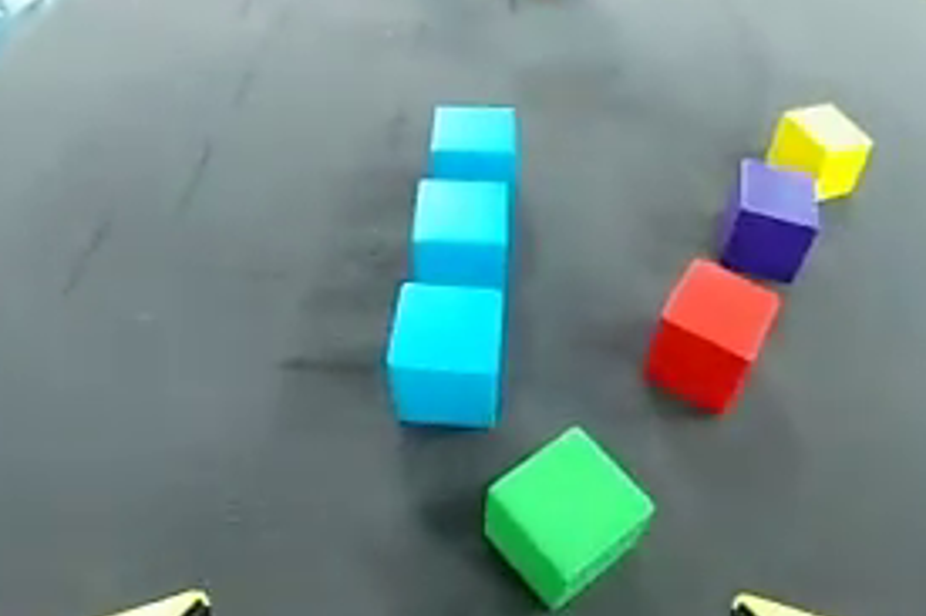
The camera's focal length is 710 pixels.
To reach the blue cube @ (446,331) starting at the yellow cube @ (813,139), which would be the wrong way to move in the image, left or right?
[a] left
[b] right
[b]

From the camera's view, to catch the green cube @ (564,509) before it topples sideways into the red cube @ (715,318), put the support on its right or left side?
[a] left
[b] right
[b]

To drag the red cube @ (715,318) away from the centre of the photo, which way should it be pulled, left or right?
[a] left
[b] right
[b]

The yellow cube @ (813,139) should sit in the middle of the final image. Trimming is not allowed, only adding canvas: which side, left or right?
[a] right
[b] left
[a]

In the camera image, the purple cube @ (776,217) is present on which side of the blue cube @ (446,331): left or right?
[a] right
[b] left
[a]

If a fog effect that thickens with distance were added to this image, which of the yellow cube @ (813,139) or the green cube @ (564,509) would stay more clearly visible?
[a] the green cube
[b] the yellow cube
[a]

